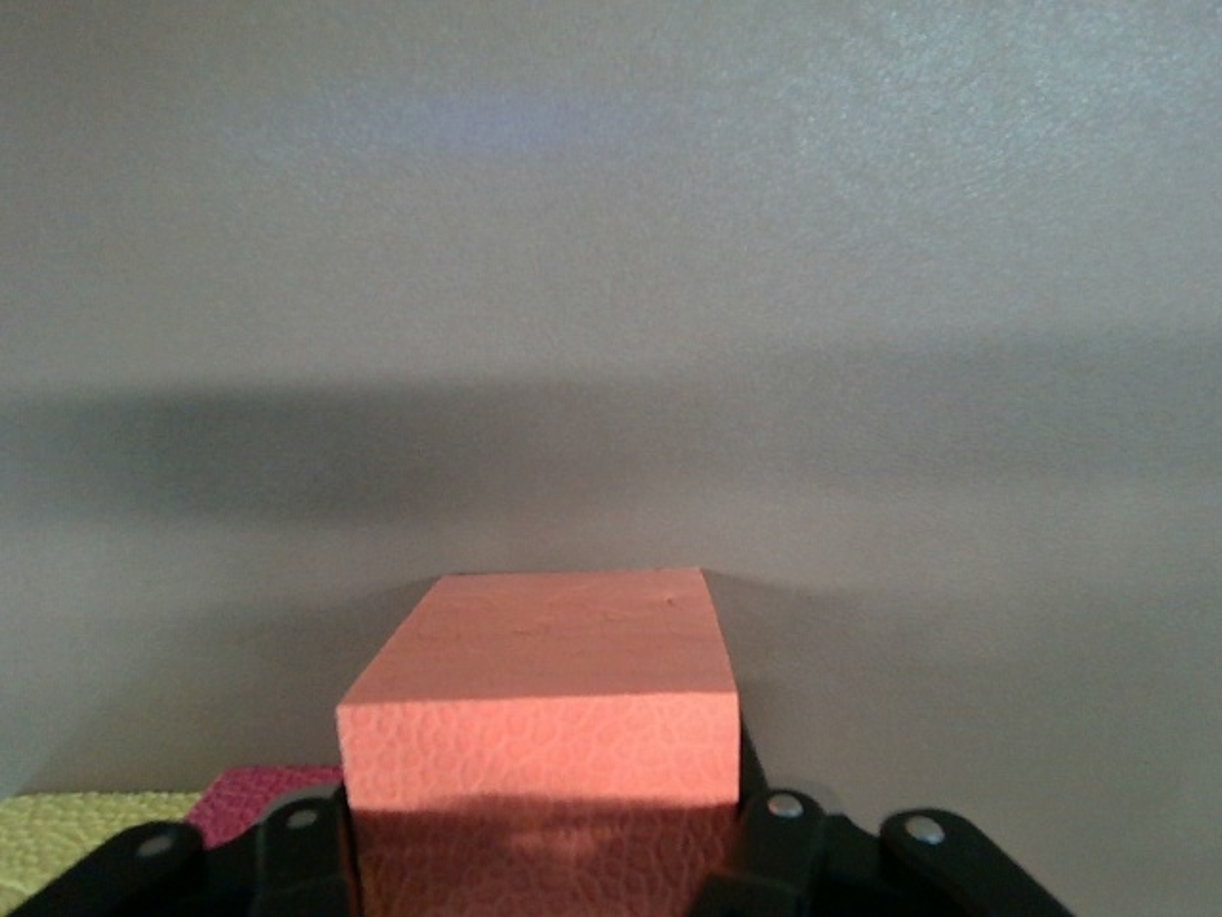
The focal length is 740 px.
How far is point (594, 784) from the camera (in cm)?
10.6
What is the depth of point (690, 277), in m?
0.15
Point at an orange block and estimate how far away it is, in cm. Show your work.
Pixel: (541, 730)
Edge pixels: (340, 743), (737, 743)
Apparent size = 737 - 340 = 397 px
Physical size ≈ 5.7 cm
Depth = focal length · physical size / apparent size = 740 · 5.7 / 397 = 10.6 cm
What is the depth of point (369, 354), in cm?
15.7
